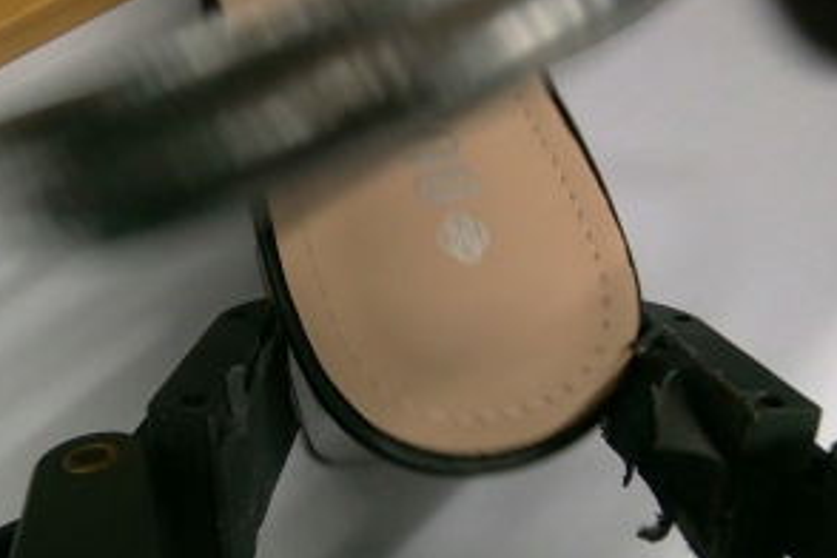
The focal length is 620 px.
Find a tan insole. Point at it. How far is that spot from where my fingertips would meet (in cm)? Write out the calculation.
Where the fingertips would meet: at (454, 354), depth ~ 11.4 cm
Tan insole: at (462, 277), depth ~ 8.9 cm
Forward = object depth - fingertip depth = 8.9 - 11.4 = -2.5 cm
Right of the fingertips ~ -0.1 cm
Down from the fingertips ~ -1.3 cm
Distance = sqrt(forward**2 + right**2 + down**2) = sqrt((-2.5)**2 + (-0.1)**2 + (-1.3)**2) = 2.8 cm
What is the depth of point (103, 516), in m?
0.060
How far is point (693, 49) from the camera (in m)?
0.173
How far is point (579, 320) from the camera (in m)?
0.089
